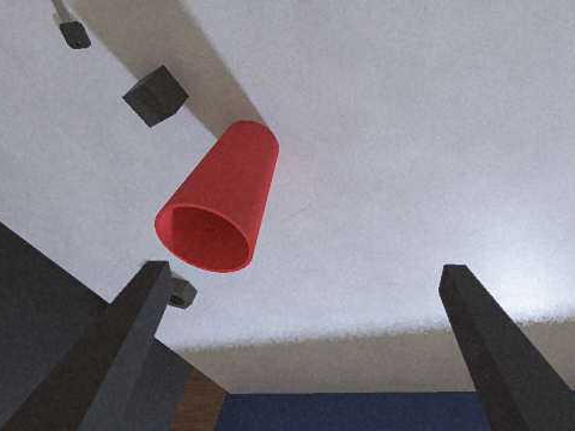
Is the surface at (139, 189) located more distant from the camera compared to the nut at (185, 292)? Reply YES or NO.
NO
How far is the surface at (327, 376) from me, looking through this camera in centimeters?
approximately 63.8 cm
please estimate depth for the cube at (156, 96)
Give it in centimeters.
approximately 29.6 cm
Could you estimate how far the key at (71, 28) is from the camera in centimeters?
approximately 30.3 cm
